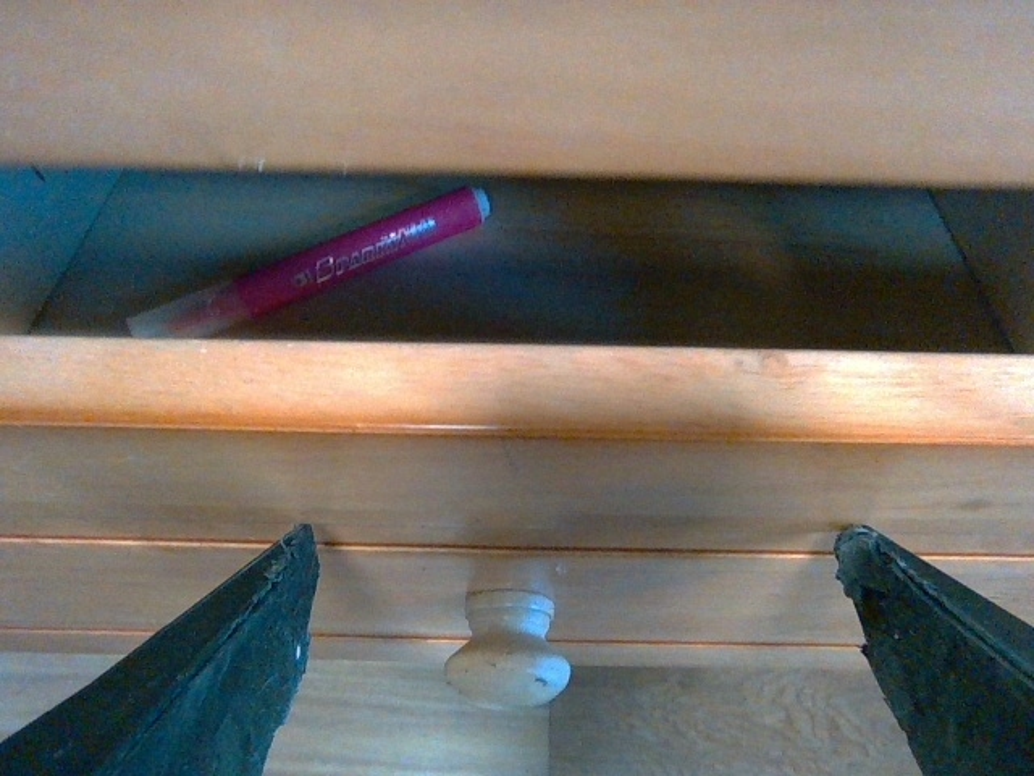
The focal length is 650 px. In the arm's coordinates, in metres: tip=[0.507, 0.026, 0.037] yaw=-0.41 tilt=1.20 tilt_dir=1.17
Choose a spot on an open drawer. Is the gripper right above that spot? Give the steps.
Open drawer: pixel (517, 390)
Going straight down, the gripper lands at: (568, 540)
Gap right in the picture ~ -0.007 m
Gap up in the picture ~ 0.003 m
Picture right, in the arm's axes = (cos(yaw), sin(yaw)) = (cos(-0.41), sin(-0.41)) = (0.917, -0.399)
Picture up, in the arm's axes = (-sin(yaw), cos(yaw)) = (0.399, 0.917)
Move = gap right * picture right + gap up * picture up = -0.007 * (0.917, -0.399) + 0.003 * (0.399, 0.917) = (-0.005, 0.006) m
New position = tip + move = (0.507, 0.026) + (-0.005, 0.006) = (0.502, 0.032) m
Distance to move = sqrt((-0.005)**2 + 0.006**2) = 0.008 m
Lined up (within 0.02 m)? 0.008 < 0.02, so yes
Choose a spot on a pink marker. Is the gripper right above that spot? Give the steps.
Pink marker: pixel (315, 264)
Going straight down, the gripper lands at: (568, 540)
Gap right in the picture ~ -0.078 m
Gap up in the picture ~ 0.123 m
Picture right, in the arm's axes = (cos(yaw), sin(yaw)) = (cos(-0.41), sin(-0.41)) = (0.917, -0.399)
Picture up, in the arm's axes = (-sin(yaw), cos(yaw)) = (0.399, 0.917)
Move = gap right * picture right + gap up * picture up = -0.078 * (0.917, -0.399) + 0.123 * (0.399, 0.917) = (-0.022, 0.144) m
New position = tip + move = (0.507, 0.026) + (-0.022, 0.144) = (0.485, 0.170) m
Distance to move = sqrt((-0.022)**2 + 0.144**2) = 0.146 m
Lined up (within 0.02 m)? 0.146 >= 0.02, so no
